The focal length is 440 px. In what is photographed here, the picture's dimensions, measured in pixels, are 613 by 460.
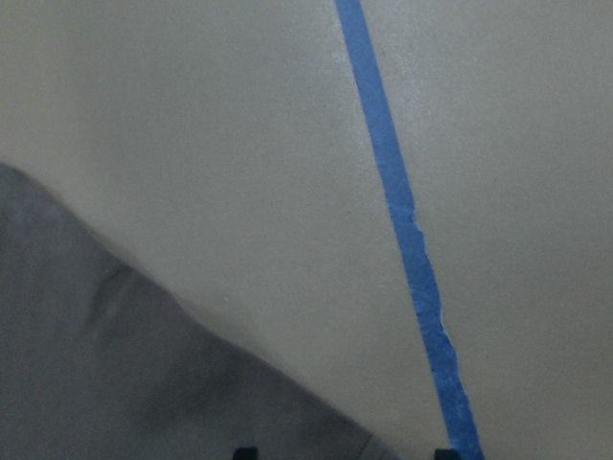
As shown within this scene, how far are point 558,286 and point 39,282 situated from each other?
206 mm

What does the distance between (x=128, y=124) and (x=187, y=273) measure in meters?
0.073

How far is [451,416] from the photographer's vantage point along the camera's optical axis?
0.513 feet

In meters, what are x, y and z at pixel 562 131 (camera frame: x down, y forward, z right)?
(-0.036, 0.165, 0.095)

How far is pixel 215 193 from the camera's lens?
0.605 ft

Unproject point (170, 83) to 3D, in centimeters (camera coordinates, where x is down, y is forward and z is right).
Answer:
(-6.4, 19.6, -6.1)

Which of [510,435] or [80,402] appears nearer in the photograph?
[510,435]

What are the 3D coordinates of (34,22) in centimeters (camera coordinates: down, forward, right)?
(-10.0, 21.3, -13.2)

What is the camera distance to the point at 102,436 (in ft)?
0.576

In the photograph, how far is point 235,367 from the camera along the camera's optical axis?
0.172 metres

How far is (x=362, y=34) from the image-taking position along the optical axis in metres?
0.184

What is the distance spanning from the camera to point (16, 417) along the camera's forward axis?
0.589 feet

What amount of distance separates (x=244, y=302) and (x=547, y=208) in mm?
119

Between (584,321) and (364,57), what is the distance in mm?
130

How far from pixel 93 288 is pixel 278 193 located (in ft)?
0.288

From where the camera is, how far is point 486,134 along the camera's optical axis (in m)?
0.170

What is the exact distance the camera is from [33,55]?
210 mm

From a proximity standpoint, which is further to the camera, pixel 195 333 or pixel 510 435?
pixel 195 333

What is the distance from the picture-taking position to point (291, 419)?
165 millimetres

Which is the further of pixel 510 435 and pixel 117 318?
pixel 117 318

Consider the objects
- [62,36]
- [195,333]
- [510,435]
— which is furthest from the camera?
[62,36]

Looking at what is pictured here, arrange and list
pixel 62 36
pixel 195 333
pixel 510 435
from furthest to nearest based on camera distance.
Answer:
1. pixel 62 36
2. pixel 195 333
3. pixel 510 435

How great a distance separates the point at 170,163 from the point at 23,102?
83 mm
